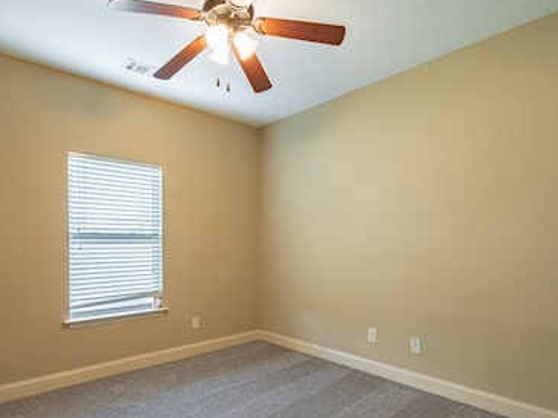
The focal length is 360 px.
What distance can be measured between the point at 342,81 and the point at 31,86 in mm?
2598

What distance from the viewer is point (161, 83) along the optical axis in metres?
3.29

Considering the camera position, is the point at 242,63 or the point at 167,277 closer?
the point at 242,63

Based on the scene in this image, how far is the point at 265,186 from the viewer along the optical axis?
14.5 ft

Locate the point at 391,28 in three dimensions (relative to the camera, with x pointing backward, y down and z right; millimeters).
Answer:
(-2675, -1193, 728)

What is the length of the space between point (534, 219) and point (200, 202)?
2863 mm

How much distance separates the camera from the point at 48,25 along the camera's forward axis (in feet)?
7.83

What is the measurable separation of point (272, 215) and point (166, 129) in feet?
4.98

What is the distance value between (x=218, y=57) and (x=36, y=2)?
1.17m

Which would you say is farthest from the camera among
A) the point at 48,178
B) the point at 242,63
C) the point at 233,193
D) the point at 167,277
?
the point at 233,193

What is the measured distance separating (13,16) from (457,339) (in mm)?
3802

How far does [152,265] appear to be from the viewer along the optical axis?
138 inches

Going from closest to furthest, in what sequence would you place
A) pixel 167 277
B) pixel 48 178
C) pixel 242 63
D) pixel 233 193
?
1. pixel 242 63
2. pixel 48 178
3. pixel 167 277
4. pixel 233 193

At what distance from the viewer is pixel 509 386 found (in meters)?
2.57

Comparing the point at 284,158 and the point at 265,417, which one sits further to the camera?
the point at 284,158

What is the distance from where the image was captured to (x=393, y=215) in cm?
327

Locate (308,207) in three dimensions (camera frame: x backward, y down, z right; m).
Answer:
(-3.94, 0.01, 0.28)

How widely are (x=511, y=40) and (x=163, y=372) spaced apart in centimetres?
376

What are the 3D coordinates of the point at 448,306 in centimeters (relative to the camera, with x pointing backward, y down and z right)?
(-290, 78, 128)

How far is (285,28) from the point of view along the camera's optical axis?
2.01 metres

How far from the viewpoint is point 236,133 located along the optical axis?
434 cm

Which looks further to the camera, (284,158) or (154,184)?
(284,158)

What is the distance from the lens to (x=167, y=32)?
2544mm
